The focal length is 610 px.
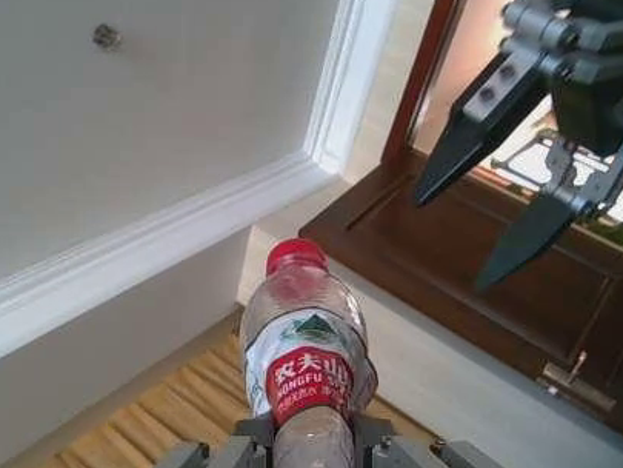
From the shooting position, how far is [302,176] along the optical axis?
9.885 ft

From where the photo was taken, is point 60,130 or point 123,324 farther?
point 123,324

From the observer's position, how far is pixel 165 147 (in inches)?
88.41

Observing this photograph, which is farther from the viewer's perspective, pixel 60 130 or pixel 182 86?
pixel 182 86

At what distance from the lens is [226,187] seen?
2701mm

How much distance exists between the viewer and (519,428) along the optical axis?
2153mm

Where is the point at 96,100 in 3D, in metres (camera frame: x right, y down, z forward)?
(-0.660, -0.405, 1.869)

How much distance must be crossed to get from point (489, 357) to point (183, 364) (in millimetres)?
1521

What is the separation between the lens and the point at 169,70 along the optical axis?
2080 mm

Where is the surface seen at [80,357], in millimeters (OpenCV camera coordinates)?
(-801, 429, 2036)

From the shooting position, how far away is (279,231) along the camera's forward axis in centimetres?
257.5

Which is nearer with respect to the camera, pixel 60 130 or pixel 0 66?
pixel 0 66

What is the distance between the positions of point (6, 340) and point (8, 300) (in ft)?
0.572

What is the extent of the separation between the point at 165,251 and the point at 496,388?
4.295ft

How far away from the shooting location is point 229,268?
2.628m

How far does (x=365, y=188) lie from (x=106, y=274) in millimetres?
1135

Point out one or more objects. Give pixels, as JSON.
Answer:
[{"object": "bottle", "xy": [308, 362]}]

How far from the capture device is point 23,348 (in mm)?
1757
